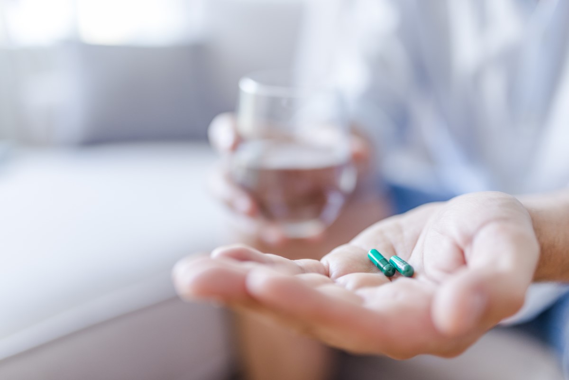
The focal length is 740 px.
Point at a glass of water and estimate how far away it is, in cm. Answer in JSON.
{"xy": [292, 152], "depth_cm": 42.8}
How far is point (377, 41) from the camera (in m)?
0.64
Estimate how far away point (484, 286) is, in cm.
26.8
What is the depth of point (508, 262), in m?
0.28
